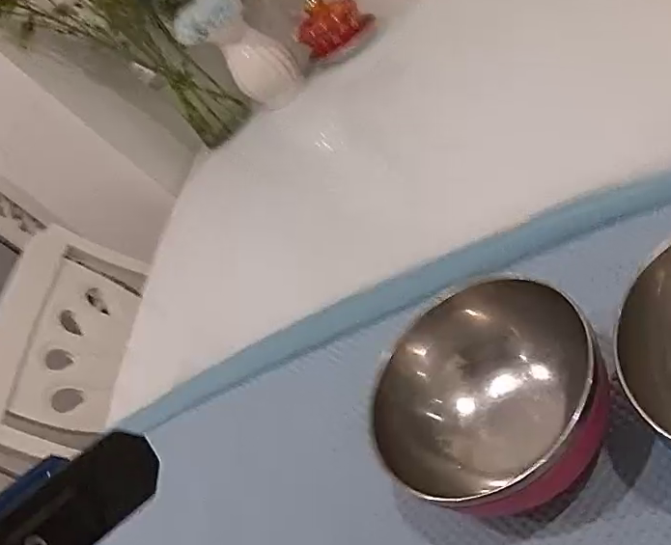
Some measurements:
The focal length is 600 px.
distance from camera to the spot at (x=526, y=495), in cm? 22.7 centimetres
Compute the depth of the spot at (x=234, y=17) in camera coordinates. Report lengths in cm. 79.2 centimetres
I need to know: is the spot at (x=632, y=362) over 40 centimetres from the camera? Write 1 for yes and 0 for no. 0
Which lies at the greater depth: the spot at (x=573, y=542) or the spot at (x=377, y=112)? The spot at (x=377, y=112)
